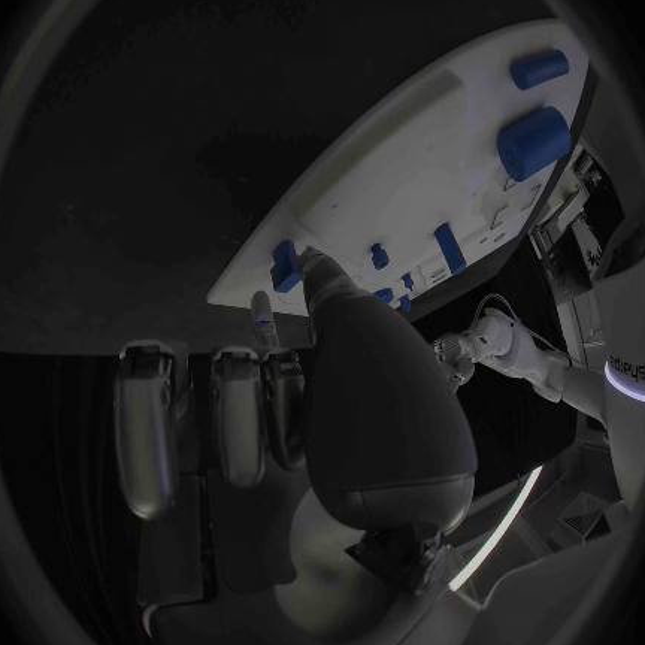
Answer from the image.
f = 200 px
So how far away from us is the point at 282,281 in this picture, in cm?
13.5 centimetres

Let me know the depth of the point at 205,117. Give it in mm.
61 millimetres

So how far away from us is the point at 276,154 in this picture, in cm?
9.1 centimetres

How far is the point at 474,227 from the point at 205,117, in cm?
29.8 centimetres

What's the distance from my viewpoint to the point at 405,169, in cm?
9.8 centimetres

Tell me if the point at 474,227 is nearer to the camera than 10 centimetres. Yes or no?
no

